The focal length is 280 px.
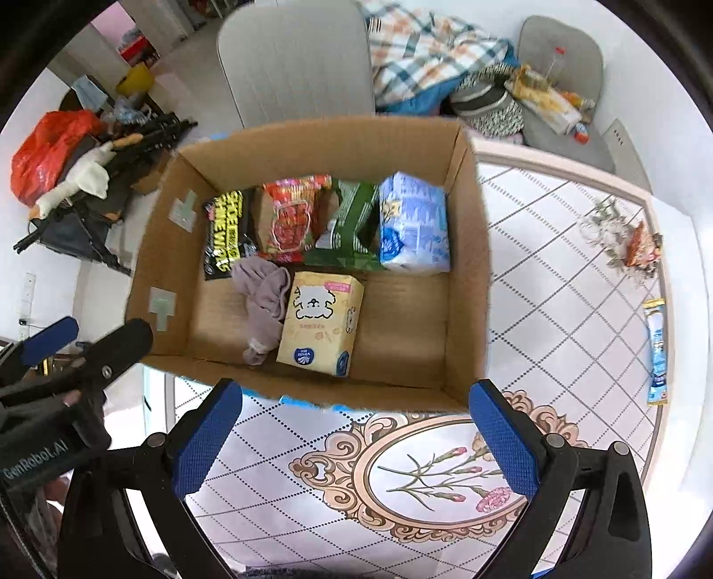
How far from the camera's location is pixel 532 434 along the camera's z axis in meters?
0.068

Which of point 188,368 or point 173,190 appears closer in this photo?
point 188,368

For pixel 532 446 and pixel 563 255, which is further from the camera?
pixel 563 255

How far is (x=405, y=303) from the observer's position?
28.1 cm

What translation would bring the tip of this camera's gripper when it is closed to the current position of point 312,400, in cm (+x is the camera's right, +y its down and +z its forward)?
(-2.9, 2.9, 4.6)

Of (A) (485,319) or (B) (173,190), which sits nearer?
(A) (485,319)

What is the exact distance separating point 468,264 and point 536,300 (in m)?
0.136

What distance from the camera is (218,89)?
1393 millimetres

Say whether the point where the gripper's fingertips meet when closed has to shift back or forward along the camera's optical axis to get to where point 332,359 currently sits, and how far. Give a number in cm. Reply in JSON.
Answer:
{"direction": "forward", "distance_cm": 10.4}

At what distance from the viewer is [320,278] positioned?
0.833ft

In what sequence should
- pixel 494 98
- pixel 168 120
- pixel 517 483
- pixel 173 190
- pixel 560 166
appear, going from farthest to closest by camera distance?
pixel 168 120, pixel 494 98, pixel 560 166, pixel 173 190, pixel 517 483

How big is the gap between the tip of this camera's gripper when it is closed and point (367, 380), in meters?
0.147

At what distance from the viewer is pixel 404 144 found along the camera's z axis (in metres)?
0.241

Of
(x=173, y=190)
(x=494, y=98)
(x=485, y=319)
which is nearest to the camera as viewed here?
(x=485, y=319)

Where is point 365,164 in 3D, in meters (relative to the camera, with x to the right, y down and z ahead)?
(0.013, -0.153, 0.276)

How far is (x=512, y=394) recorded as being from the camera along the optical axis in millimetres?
259

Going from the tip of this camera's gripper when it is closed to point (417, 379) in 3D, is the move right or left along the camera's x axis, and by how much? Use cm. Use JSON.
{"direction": "right", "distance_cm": 6.3}

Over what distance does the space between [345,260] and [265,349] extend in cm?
11.8

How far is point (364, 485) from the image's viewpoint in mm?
263

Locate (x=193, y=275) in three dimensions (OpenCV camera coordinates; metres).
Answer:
(-0.209, -0.035, 0.315)

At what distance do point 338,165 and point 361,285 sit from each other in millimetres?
140

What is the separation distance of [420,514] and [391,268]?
0.286 m

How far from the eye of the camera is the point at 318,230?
11.33 inches

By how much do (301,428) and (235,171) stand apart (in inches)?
12.50

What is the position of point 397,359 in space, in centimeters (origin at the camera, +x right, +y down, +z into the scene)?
(4.5, 5.7, 27.2)

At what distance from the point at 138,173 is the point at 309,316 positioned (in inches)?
69.97

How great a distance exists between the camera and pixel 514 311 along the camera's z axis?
10.76 inches
